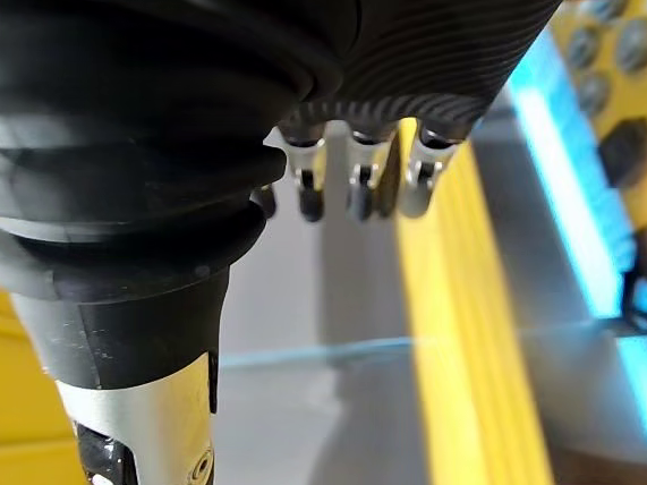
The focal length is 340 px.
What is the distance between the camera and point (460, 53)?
Approximately 0.072 meters.
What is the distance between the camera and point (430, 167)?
Approximately 0.137 meters.
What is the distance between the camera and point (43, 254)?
Approximately 0.056 meters.
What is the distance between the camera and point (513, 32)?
Approximately 0.067 meters.
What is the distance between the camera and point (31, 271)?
Approximately 0.055 meters.
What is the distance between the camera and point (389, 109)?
Approximately 0.090 meters.
